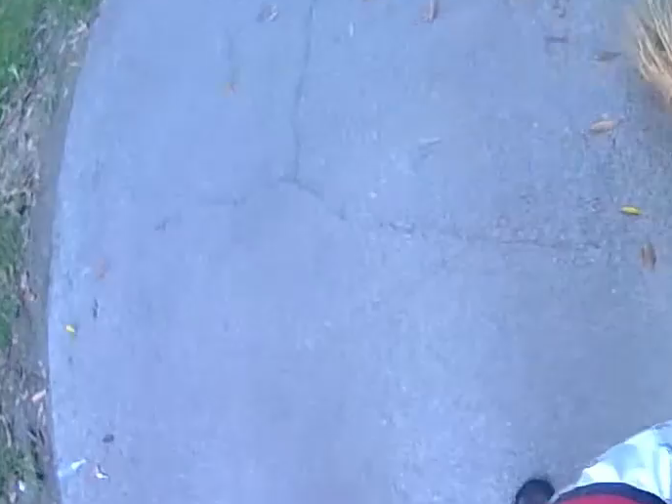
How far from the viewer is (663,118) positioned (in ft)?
4.216

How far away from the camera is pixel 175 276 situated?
1.677m

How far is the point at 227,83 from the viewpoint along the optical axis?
1.854 metres

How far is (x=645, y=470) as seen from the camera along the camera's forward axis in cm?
29.8

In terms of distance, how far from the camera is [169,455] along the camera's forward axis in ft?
4.938

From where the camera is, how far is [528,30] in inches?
59.77

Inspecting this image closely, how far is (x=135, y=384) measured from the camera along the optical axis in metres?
1.604
